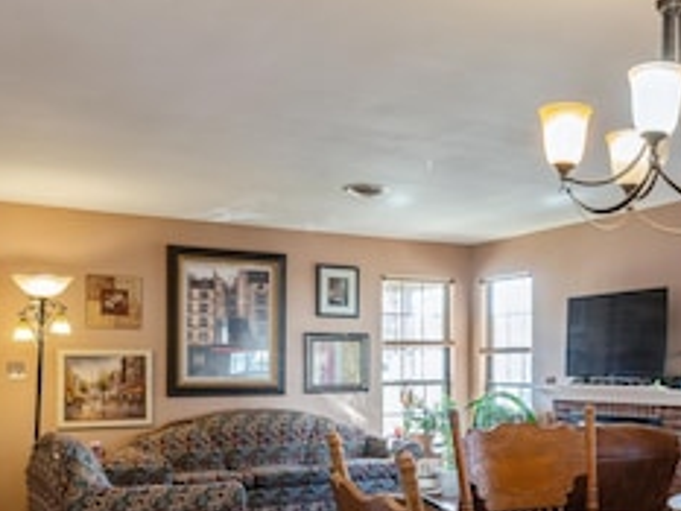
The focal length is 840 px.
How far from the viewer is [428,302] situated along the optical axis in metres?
8.07

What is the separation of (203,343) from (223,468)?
1.10 meters

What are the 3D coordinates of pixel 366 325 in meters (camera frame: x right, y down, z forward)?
(0.28, 0.67, 7.64)

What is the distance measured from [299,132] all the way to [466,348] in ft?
13.8

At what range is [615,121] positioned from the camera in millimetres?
3958

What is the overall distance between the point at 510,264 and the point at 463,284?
66 centimetres

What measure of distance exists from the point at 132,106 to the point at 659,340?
3833 mm

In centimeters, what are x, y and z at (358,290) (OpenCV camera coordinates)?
(20, 35, 764)

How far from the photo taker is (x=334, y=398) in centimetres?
743

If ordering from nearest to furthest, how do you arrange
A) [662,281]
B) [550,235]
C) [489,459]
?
[489,459]
[662,281]
[550,235]

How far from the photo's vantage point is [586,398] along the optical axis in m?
6.43

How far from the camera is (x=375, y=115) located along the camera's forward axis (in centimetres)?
411

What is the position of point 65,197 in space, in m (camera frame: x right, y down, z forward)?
(-1.88, -0.36, 6.27)

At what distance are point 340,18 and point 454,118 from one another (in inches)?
47.0

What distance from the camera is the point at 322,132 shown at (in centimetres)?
443

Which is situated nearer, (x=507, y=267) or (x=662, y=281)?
(x=662, y=281)

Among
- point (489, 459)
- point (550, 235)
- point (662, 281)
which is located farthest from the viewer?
point (550, 235)

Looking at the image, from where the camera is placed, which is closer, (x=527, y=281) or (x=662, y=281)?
(x=662, y=281)

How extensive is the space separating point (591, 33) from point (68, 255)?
4694 mm

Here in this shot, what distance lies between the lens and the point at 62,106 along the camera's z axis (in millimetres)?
4137

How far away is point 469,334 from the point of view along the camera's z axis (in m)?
8.11

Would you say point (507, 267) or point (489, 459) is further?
point (507, 267)

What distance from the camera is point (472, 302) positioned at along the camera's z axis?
817cm
